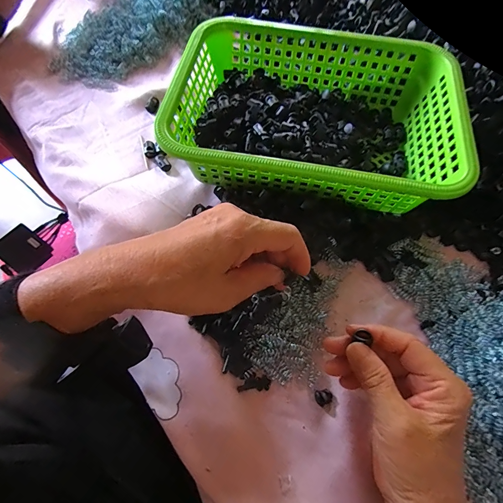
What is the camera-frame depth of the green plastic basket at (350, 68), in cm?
36.4
